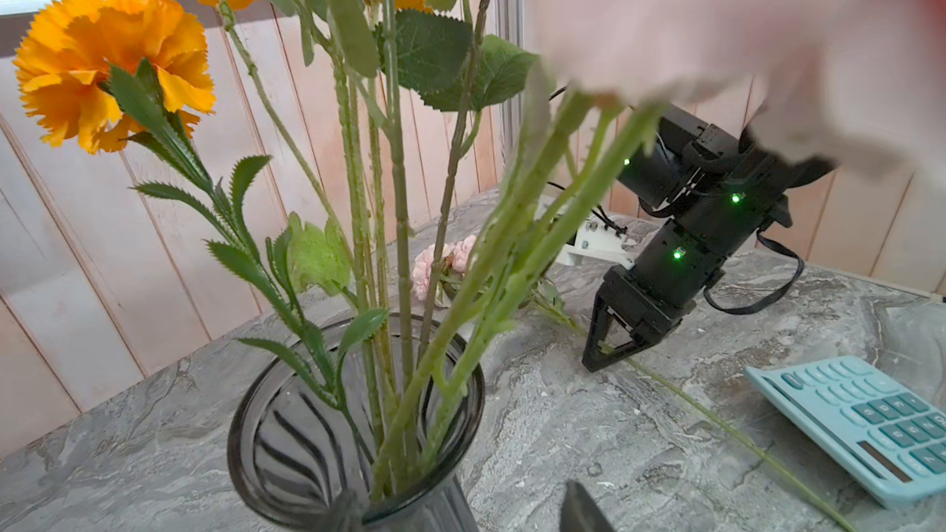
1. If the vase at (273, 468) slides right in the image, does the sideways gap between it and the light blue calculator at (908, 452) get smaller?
Yes
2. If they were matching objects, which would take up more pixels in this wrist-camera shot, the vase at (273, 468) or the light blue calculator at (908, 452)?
The vase
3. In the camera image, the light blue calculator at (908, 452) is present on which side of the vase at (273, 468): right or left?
Right
